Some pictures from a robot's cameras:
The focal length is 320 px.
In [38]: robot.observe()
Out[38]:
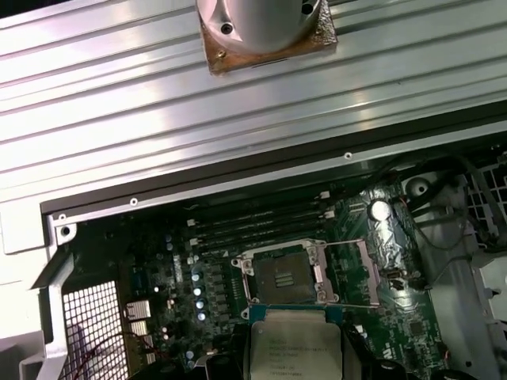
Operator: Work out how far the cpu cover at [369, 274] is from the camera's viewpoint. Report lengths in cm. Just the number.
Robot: 28.5
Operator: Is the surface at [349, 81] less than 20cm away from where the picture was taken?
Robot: Nope
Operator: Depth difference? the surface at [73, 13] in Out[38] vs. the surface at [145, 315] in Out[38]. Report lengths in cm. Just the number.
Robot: 9.6
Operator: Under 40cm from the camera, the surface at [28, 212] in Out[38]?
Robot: Yep
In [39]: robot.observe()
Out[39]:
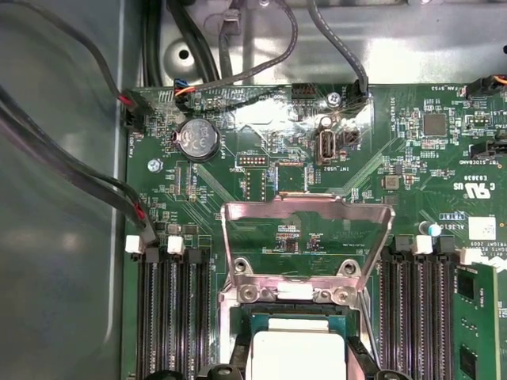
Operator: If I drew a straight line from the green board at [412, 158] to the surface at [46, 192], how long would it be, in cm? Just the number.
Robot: 16.5
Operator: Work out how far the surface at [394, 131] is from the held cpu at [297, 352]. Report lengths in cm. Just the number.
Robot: 11.8
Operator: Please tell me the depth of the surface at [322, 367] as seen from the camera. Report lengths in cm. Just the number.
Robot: 13.4
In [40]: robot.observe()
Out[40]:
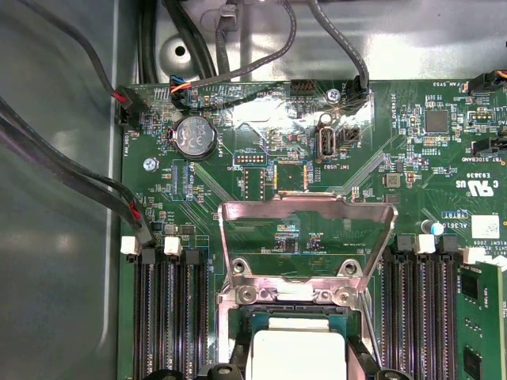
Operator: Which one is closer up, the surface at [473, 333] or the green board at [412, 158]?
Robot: surface at [473, 333]
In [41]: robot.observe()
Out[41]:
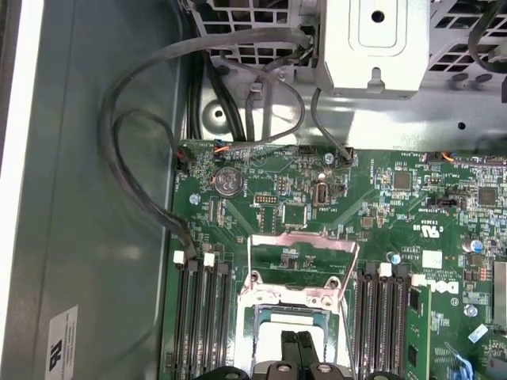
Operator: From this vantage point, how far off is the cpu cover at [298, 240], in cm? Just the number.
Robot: 21.7
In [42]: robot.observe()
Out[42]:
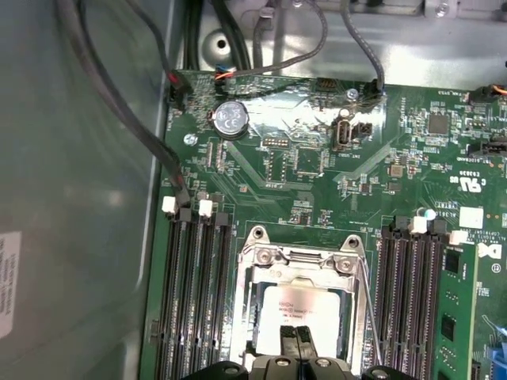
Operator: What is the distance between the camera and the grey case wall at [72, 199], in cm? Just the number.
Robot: 11.4
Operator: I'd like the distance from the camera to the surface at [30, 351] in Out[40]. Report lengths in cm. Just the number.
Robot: 10.8
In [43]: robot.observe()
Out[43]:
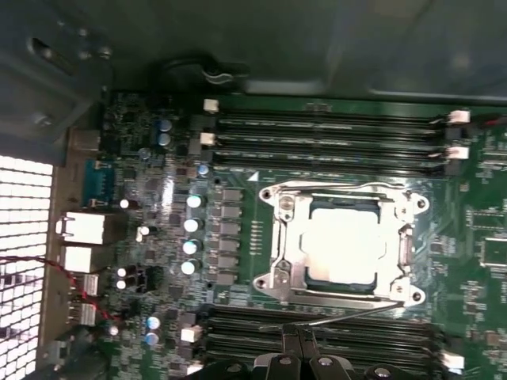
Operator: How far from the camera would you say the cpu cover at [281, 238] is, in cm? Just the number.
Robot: 19.2
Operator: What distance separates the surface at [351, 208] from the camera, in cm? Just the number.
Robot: 19.0
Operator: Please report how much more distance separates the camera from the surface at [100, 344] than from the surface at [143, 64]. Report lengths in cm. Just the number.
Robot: 3.2
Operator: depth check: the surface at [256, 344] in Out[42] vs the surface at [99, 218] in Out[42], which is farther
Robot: surface at [256, 344] in Out[42]
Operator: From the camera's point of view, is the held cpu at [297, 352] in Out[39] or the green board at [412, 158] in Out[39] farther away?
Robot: green board
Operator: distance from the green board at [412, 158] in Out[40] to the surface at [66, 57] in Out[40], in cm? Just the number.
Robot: 16.3
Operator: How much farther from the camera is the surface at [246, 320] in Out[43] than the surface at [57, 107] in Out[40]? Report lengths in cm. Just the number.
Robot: 7.2
